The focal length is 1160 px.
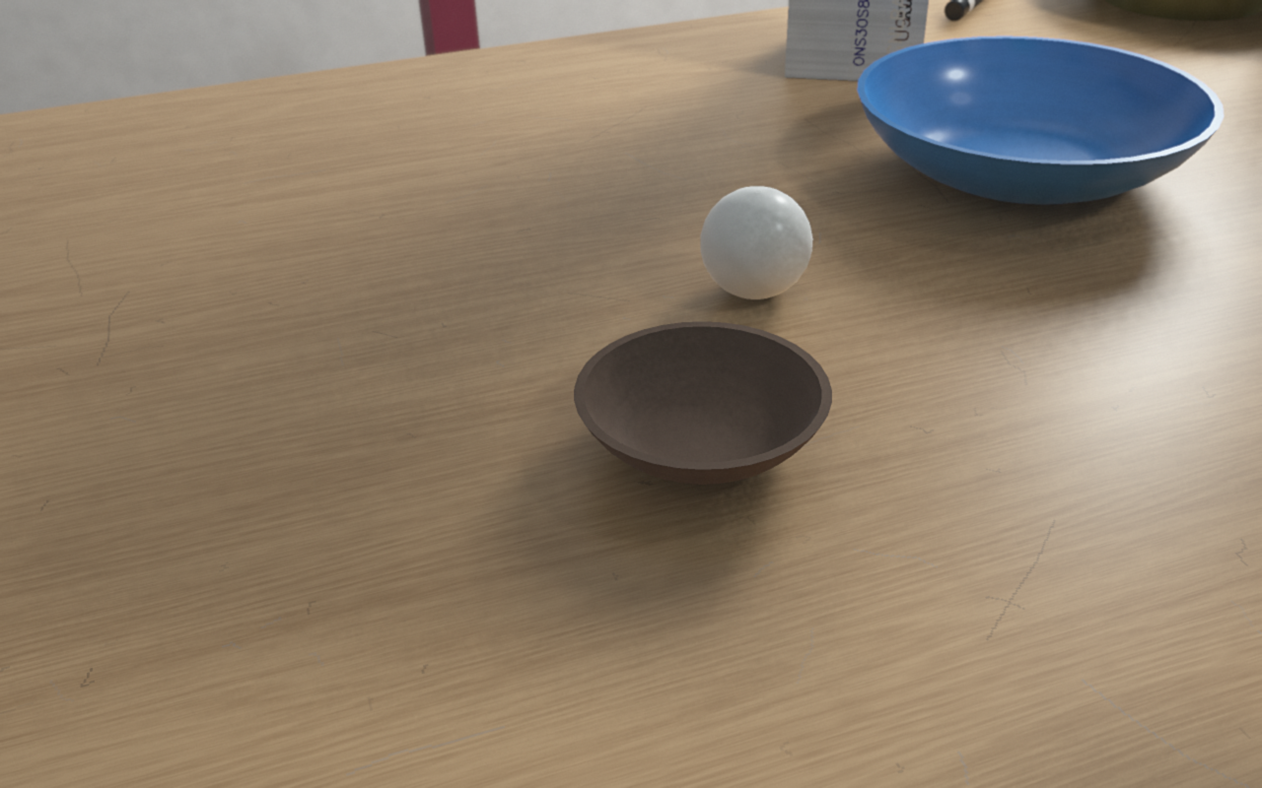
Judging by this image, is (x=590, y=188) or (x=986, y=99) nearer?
(x=590, y=188)

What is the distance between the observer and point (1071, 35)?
64.8cm

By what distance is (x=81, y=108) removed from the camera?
0.60m

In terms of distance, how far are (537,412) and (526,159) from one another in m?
0.20

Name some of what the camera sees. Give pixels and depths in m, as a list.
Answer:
- bowl (702, 400): 0.364 m

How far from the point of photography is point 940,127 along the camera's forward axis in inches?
20.88

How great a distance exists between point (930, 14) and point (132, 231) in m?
0.46

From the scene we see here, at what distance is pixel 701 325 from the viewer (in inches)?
14.59

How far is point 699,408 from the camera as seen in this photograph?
361 millimetres

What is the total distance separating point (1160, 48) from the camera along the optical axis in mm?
627

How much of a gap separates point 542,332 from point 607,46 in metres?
0.30

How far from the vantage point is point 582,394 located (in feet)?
1.12

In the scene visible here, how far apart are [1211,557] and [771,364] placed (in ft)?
0.44

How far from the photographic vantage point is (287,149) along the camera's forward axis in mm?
547

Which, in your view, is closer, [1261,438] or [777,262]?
[1261,438]

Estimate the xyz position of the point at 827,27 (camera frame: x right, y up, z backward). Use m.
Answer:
(0.099, 0.185, -0.586)

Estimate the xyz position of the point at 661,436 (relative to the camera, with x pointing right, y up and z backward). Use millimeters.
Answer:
(9, -13, -349)
